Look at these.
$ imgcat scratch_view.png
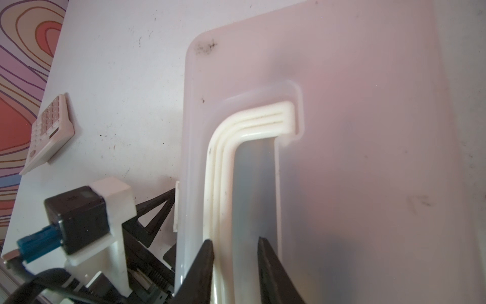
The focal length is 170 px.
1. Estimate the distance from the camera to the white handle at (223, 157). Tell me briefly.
10.2 centimetres.
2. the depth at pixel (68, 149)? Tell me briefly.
36.9 centimetres or so.
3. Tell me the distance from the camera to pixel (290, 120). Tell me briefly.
Pixel (290, 120) sits about 9.1 centimetres away.
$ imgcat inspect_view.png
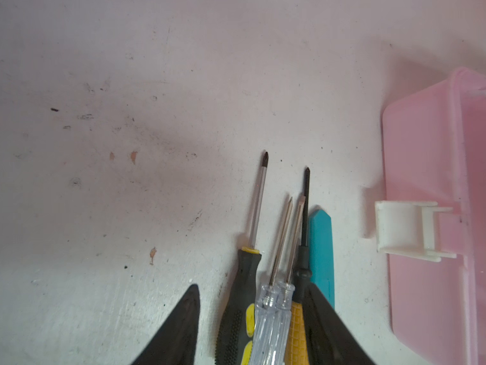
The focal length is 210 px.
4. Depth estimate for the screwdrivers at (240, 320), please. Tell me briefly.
About 15.0 centimetres from the camera.
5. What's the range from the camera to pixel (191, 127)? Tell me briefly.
Its depth is about 16.2 centimetres.
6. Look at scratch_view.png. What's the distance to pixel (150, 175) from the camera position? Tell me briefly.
Its depth is about 28.1 centimetres.
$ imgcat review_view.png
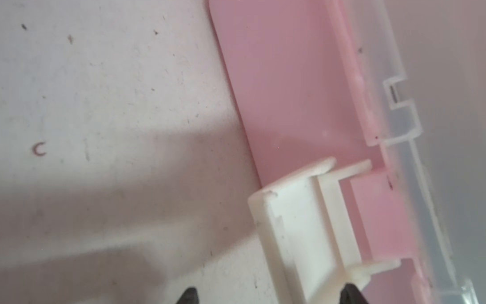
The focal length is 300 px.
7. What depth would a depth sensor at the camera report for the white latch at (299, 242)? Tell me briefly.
10.7 centimetres or so.
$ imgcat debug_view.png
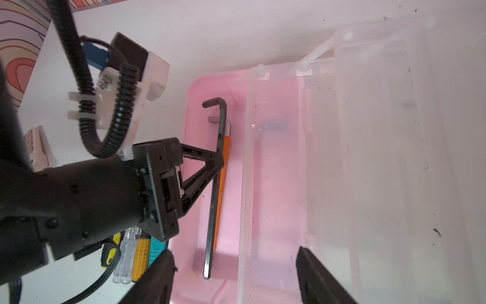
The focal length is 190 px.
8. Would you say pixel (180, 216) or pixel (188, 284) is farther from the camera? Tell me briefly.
Pixel (188, 284) is further.
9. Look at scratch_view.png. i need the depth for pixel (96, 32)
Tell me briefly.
Roughly 39.5 centimetres from the viewpoint.
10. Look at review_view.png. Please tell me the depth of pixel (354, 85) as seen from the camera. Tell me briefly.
Close to 10.9 centimetres.
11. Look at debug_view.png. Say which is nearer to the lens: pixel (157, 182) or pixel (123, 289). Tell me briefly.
Going with pixel (157, 182).
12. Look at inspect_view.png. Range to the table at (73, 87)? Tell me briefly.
The table at (73, 87) sits about 13.6 centimetres away.
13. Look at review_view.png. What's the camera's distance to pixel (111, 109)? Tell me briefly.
I'd say 11.1 centimetres.
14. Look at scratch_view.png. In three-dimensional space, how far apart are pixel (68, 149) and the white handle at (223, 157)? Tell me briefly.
That's roughly 44.1 centimetres.
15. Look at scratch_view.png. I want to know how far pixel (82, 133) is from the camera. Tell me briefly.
Roughly 35.9 centimetres.
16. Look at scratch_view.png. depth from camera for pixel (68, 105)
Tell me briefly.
I'd say 39.2 centimetres.
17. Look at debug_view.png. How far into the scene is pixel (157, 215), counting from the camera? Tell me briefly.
13.1 centimetres.
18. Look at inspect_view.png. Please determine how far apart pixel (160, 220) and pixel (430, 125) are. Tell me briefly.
I'd say 24.2 centimetres.
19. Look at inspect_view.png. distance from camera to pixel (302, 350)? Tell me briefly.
Depth: 17.0 centimetres.
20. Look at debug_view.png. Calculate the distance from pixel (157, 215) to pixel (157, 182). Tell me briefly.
Approximately 2.2 centimetres.
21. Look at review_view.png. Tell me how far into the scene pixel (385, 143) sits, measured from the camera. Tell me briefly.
Somewhere near 10.4 centimetres.
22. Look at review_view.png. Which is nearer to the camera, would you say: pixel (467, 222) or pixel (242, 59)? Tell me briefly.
It's pixel (467, 222).
